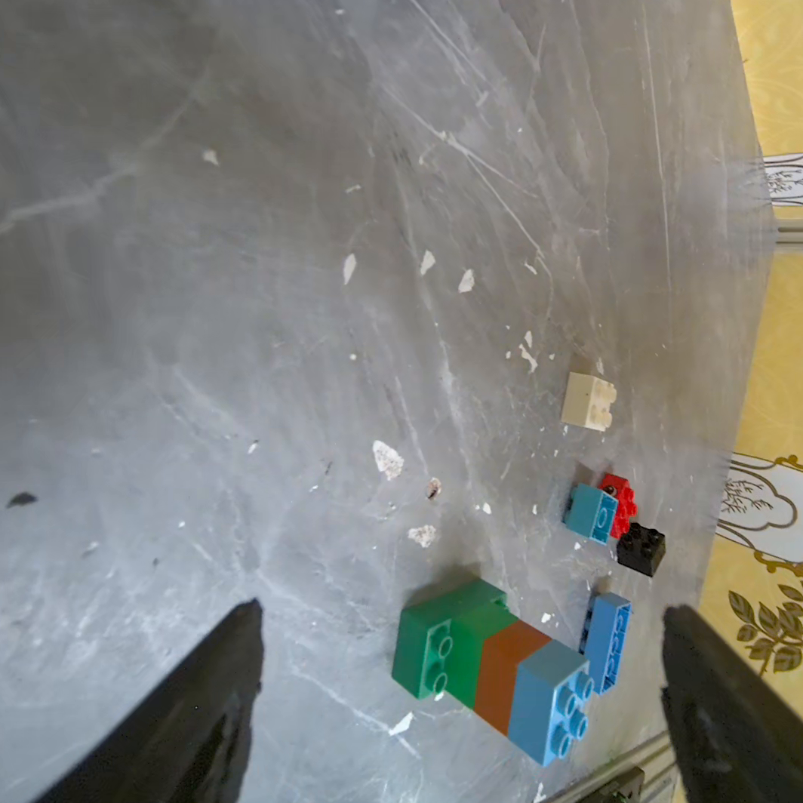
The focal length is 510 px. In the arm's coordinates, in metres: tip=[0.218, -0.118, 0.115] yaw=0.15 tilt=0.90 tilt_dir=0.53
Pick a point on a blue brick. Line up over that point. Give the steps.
Blue brick: pixel (553, 684)
Where the gripper would land: (203, 475)
Error right in the picture: about 0.103 m
Error up in the picture: about -0.100 m
Picture right, in the arm's axes = (cos(yaw), sin(yaw)) = (cos(0.15), sin(0.15)) = (0.989, 0.149)
Picture up, in the arm's axes = (-sin(yaw), cos(yaw)) = (-0.149, 0.989)
Move = error right * picture right + error up * picture up = 0.103 * (0.989, 0.149) + (-0.100) * (-0.149, 0.989) = (0.117, -0.084) m
New position = tip + move = (0.218, -0.118) + (0.117, -0.084) = (0.335, -0.202) m
Length of the move = sqrt(0.117^2 + (-0.084)^2) = 0.144 m
Lined up before the move (within 0.02 m)? 0.144 >= 0.02, so no
